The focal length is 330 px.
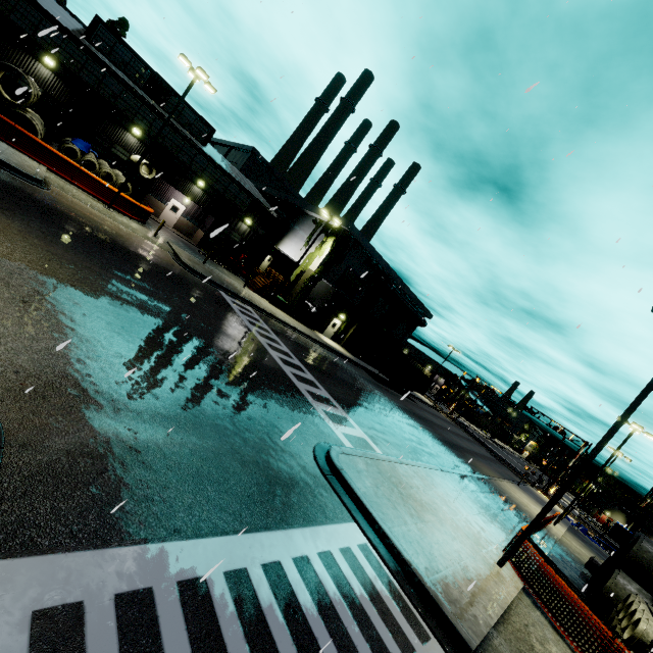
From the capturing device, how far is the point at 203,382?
8.88m

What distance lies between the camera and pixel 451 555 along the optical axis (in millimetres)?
8867

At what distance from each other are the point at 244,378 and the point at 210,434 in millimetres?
4105

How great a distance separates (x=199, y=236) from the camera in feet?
111

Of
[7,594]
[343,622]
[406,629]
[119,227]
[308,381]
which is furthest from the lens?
[119,227]

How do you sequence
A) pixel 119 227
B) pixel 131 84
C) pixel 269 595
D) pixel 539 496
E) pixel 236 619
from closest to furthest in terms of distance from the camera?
pixel 236 619
pixel 269 595
pixel 119 227
pixel 131 84
pixel 539 496

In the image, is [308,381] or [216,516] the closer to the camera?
[216,516]

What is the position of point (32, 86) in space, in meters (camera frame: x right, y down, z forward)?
(-16.06, -13.11, 17.81)

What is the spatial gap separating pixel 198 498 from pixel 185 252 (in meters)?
22.5

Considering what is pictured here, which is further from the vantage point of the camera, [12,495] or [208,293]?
[208,293]

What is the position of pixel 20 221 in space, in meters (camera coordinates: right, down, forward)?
(-9.61, -3.29, 10.27)

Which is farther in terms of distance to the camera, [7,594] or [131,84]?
[131,84]

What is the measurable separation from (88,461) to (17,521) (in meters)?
1.15

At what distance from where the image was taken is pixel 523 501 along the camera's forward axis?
26.3 metres

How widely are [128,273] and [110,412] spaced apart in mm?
8719

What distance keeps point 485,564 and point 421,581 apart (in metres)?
4.49

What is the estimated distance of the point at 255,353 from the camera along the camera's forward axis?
1445cm

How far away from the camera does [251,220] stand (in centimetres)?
3547

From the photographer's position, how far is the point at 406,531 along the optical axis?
841 cm

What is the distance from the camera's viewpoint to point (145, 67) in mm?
27422

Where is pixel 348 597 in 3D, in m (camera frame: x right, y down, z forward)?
(0.37, 4.58, 5.52)

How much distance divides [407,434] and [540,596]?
10889 millimetres

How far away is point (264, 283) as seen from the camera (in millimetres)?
32281
